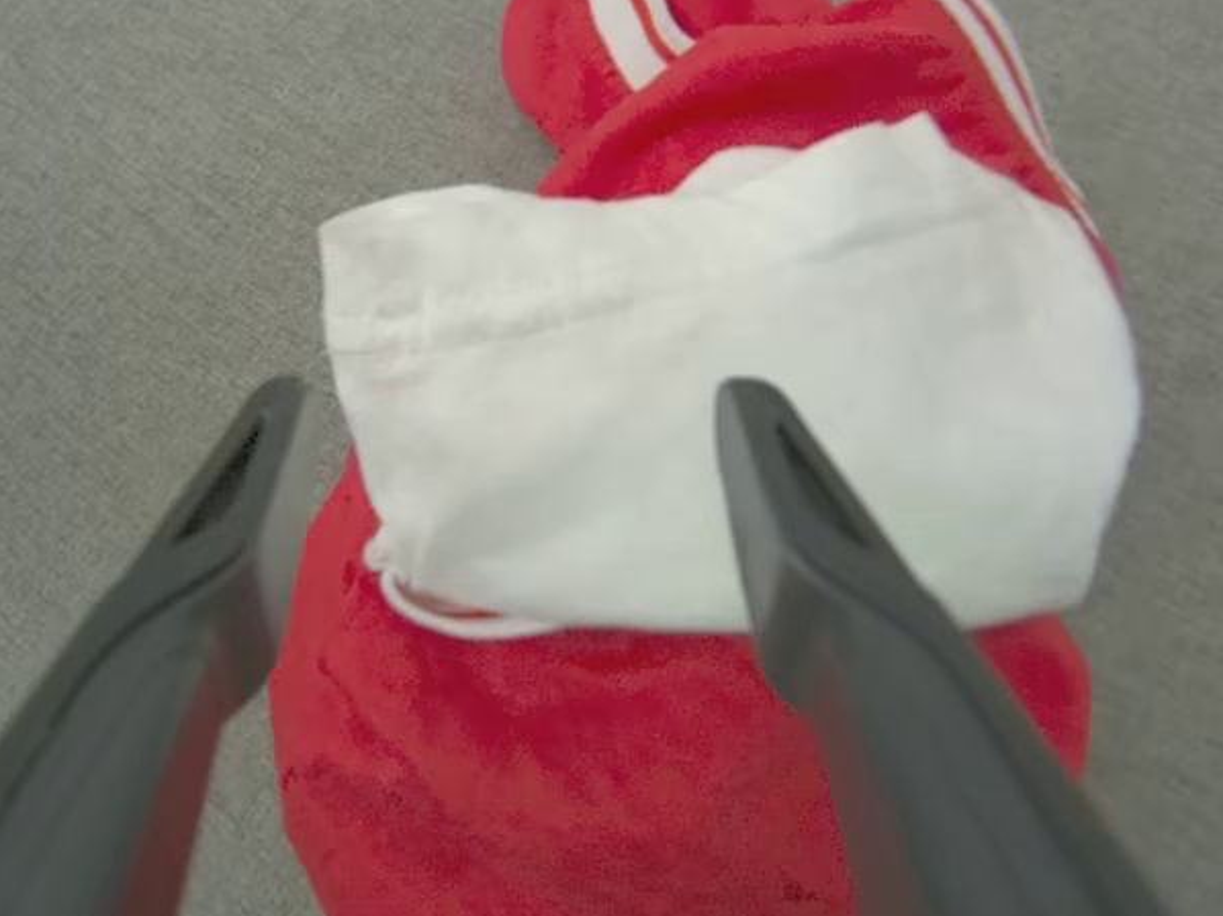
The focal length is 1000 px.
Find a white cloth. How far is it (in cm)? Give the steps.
Pixel: (853, 268)
Edges: (361, 460), (1130, 344)
Size in pixels = sqrt((1130 - 361)**2 + (460 - 344)**2) = 778 px
Actual size ~ 11.0 cm
Distance = focal length * actual size / size in pixels = 1000 * 11.0 / 778 = 14.1 cm
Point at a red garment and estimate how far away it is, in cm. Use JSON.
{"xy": [561, 831], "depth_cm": 14.5}
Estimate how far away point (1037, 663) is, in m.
0.154
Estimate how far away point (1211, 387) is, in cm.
22.1
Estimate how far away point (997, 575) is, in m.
0.133
